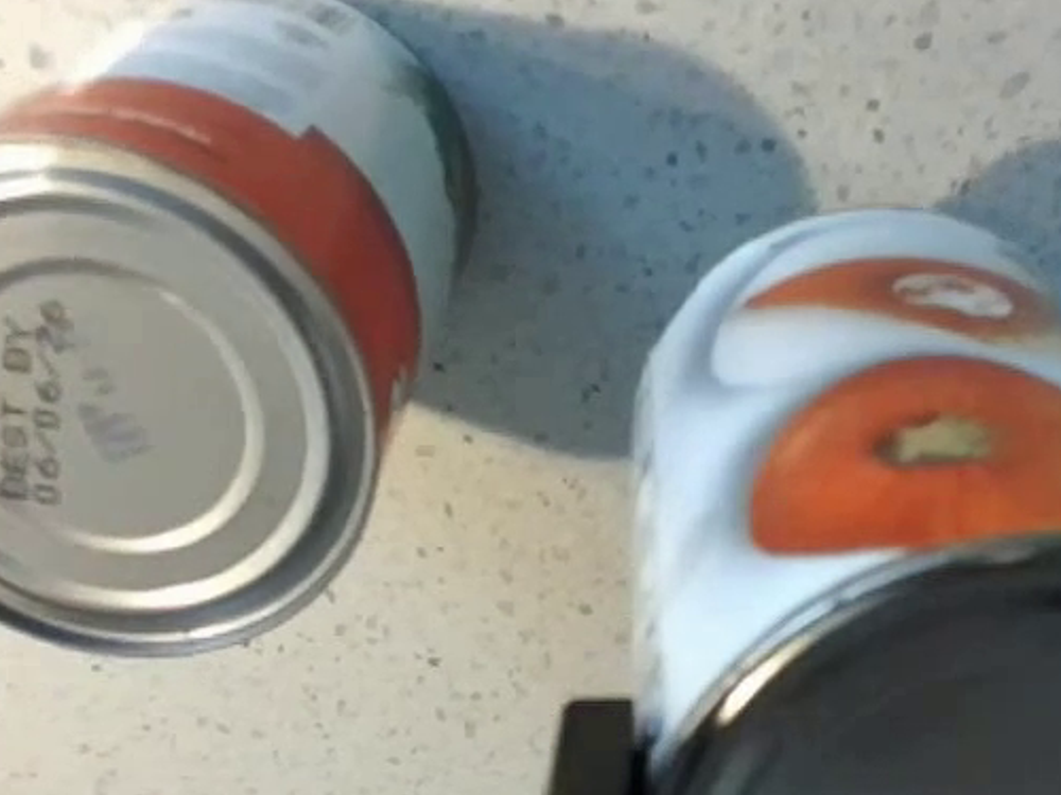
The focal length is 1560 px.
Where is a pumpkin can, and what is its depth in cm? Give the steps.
Position in the image: (134, 297)
Opposite edges: (21, 99), (331, 576)
Size in pixels = √((331 − 21)² + (576 − 99)²) = 569 px
Real size ≈ 7.3 cm
Distance from the camera = focal length × real size ÷ size in pixels = 1560 × 7.3 ÷ 569 = 20.0 cm
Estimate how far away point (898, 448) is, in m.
0.153
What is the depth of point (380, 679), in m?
0.362
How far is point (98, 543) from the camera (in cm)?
21.8
